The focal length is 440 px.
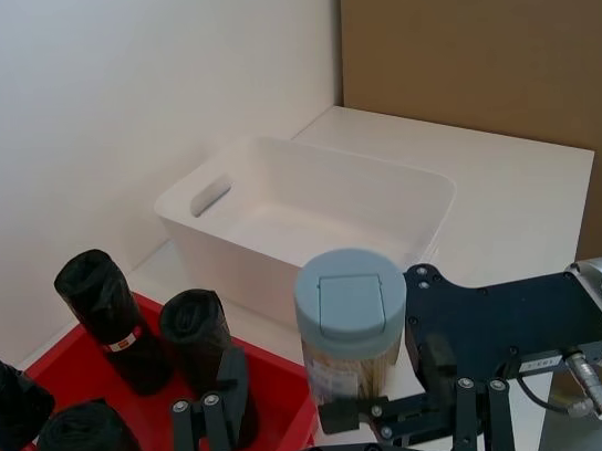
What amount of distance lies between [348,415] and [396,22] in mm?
698

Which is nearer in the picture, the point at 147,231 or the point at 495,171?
the point at 147,231

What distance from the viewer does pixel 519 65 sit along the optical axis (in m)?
0.66

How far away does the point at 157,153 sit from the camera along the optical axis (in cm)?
55.5

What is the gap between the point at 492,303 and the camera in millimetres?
212

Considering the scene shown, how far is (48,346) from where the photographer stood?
19.27 inches

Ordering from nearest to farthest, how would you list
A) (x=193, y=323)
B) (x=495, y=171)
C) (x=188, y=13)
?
(x=193, y=323) → (x=188, y=13) → (x=495, y=171)

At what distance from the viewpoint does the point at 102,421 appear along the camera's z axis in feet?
0.79

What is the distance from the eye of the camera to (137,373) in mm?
397

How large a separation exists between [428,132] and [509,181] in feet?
0.61

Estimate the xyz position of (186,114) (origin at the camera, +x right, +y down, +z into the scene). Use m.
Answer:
(-0.151, -0.148, 0.579)

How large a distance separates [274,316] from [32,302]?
0.833 ft

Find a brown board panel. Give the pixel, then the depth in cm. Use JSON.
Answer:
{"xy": [492, 42], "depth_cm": 65.8}

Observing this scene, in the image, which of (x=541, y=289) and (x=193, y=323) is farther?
(x=193, y=323)

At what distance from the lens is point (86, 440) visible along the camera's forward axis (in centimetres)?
23.2

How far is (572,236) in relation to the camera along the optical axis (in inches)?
20.97

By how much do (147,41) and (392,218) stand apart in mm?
356

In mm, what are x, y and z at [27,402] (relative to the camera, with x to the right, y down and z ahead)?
(-180, 117, 295)
